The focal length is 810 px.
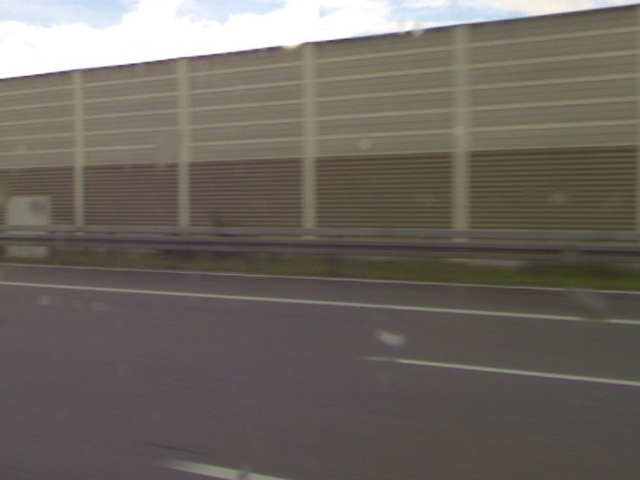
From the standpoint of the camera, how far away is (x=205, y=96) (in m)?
23.7

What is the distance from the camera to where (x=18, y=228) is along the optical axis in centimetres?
2103

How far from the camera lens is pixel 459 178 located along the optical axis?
21.0 meters

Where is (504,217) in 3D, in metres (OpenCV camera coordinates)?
(4.32, -0.55, 20.71)

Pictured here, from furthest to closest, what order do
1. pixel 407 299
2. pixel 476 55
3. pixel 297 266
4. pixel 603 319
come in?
1. pixel 476 55
2. pixel 297 266
3. pixel 407 299
4. pixel 603 319

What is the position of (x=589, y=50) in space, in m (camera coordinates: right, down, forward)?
(6.04, -4.21, 19.92)

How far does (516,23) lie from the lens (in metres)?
20.4

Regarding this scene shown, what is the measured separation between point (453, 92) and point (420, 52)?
1.33 m

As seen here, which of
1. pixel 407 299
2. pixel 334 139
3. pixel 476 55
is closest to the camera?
pixel 407 299

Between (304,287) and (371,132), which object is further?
(371,132)

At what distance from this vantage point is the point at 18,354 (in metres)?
7.98

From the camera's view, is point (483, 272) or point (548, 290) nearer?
point (548, 290)

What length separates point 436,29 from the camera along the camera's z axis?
20967mm

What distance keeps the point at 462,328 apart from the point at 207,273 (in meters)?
9.23

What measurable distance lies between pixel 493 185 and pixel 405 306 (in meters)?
8.95

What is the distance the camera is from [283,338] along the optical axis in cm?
934

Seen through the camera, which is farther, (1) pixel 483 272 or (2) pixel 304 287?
(1) pixel 483 272

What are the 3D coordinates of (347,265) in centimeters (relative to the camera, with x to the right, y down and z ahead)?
(61, 59, 2068)

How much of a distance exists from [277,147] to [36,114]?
29.8 ft

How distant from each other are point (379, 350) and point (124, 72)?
18.3m

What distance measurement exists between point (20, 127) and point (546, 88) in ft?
54.4

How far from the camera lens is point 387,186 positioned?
21668 millimetres

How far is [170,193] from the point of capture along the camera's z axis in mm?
24113
